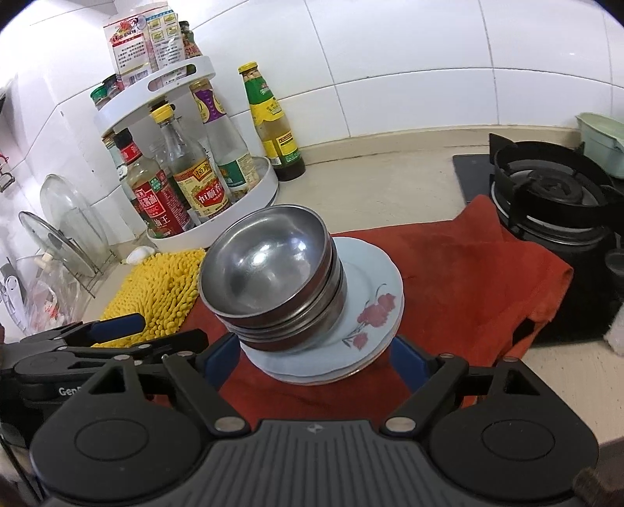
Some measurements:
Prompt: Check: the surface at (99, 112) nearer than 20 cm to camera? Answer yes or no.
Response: No

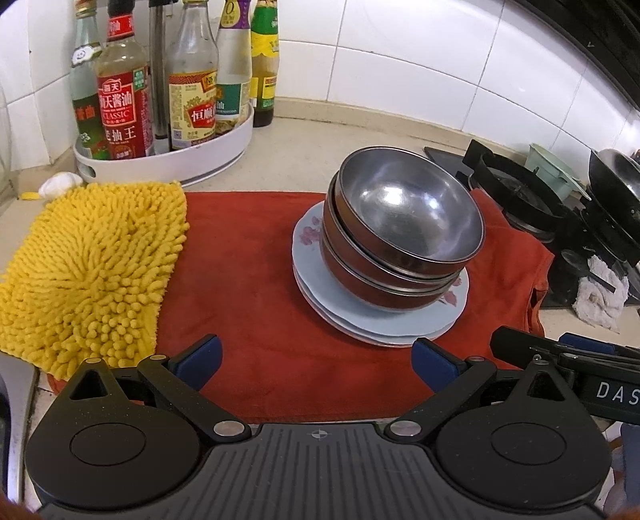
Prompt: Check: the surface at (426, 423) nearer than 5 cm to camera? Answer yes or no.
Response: No

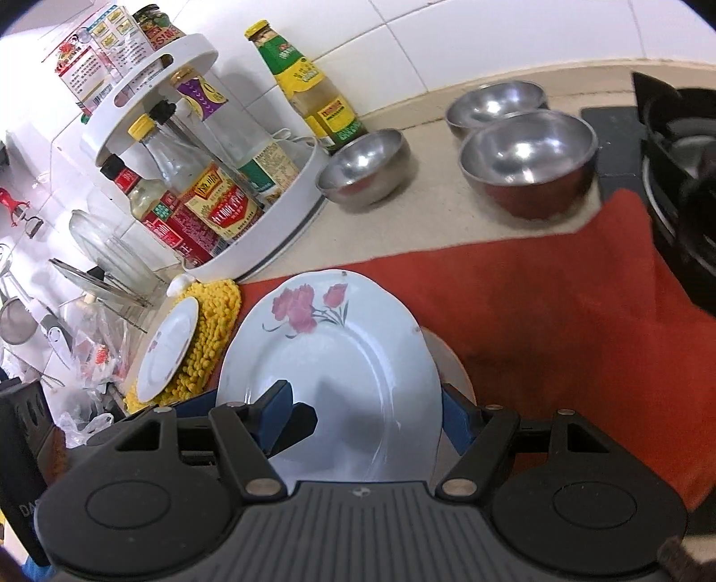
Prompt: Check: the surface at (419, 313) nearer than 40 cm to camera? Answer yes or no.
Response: Yes

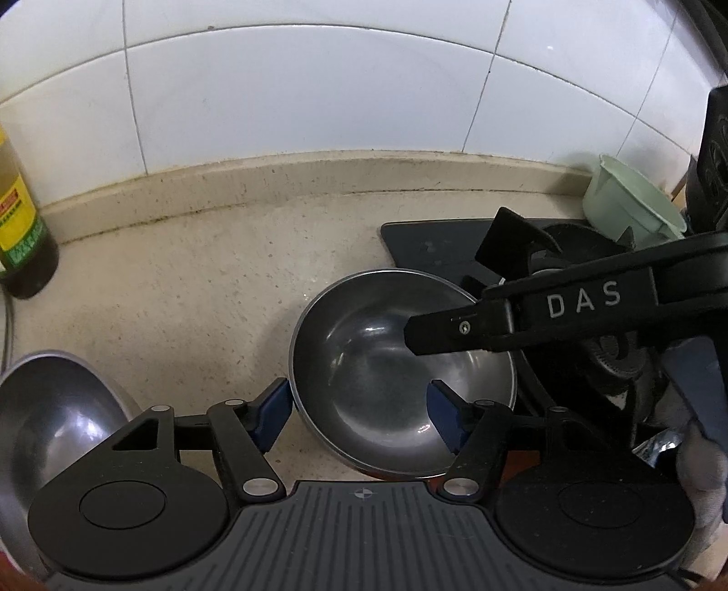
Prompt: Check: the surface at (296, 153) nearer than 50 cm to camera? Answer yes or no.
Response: Yes

